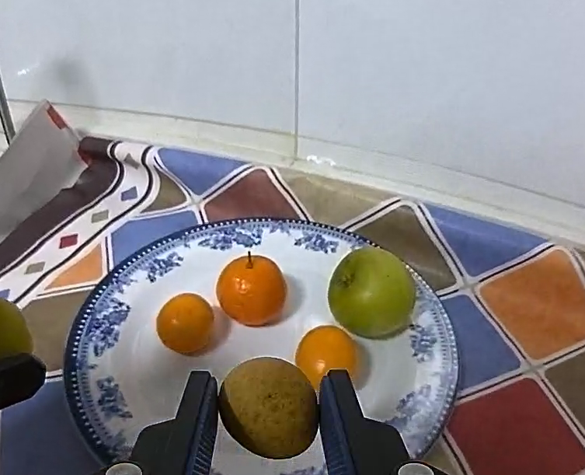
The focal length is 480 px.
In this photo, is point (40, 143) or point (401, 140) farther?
point (40, 143)

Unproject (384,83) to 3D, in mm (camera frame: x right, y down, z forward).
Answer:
(62, -102, 305)

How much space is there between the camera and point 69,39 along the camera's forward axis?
1.260ft

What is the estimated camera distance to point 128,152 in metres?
0.383

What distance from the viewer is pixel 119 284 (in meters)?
0.289

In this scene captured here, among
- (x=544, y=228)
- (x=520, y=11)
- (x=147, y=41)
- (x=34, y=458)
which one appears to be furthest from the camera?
(x=147, y=41)

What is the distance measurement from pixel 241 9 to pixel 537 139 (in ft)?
0.722

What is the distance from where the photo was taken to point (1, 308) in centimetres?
14.2

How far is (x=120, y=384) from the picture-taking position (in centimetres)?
23.3

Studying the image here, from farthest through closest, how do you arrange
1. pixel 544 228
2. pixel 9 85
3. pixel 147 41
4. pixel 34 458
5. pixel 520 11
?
pixel 9 85 → pixel 147 41 → pixel 544 228 → pixel 520 11 → pixel 34 458

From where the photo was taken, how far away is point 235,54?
0.334 meters

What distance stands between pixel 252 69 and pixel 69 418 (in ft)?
0.863

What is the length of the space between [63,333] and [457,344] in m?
0.241

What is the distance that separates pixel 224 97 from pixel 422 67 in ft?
0.503

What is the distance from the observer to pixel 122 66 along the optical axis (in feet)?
1.244

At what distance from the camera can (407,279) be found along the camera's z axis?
0.254m

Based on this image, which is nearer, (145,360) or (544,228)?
(145,360)

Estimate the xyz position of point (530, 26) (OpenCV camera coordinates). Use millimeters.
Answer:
(143, -127, 242)

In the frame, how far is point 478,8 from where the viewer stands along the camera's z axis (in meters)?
0.250

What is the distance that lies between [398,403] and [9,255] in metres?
0.304

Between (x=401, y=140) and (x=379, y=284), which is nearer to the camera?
(x=379, y=284)

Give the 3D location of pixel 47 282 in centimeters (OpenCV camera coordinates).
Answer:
(-17.3, 3.1, 30.7)

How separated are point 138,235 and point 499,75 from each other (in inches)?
10.98
